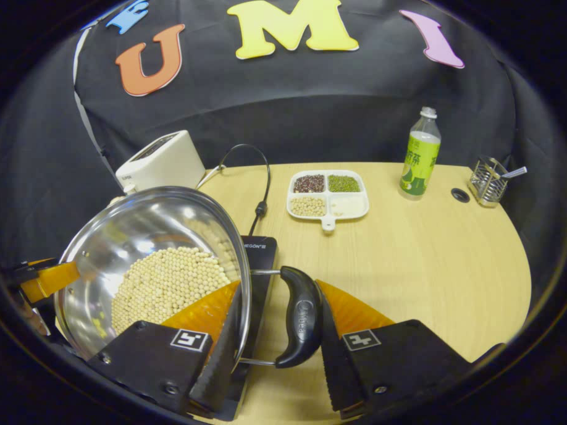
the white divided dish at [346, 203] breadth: 0.167 meters
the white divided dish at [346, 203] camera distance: 0.375 meters
